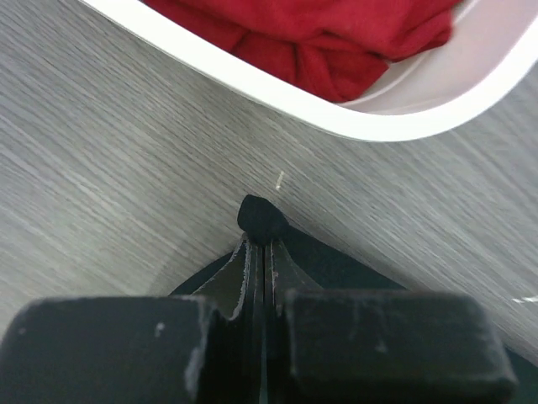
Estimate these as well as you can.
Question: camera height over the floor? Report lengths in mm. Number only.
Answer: 184

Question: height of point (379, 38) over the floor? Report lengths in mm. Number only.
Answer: 37

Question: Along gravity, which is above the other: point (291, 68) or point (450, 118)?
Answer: point (450, 118)

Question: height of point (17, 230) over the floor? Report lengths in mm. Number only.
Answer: 0

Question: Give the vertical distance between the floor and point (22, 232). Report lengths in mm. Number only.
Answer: 0

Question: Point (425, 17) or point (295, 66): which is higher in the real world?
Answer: point (425, 17)

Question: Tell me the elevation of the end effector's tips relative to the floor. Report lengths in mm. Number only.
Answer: 39

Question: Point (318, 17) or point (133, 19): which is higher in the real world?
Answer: point (133, 19)

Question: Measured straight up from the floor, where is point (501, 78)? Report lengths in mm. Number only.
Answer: 82

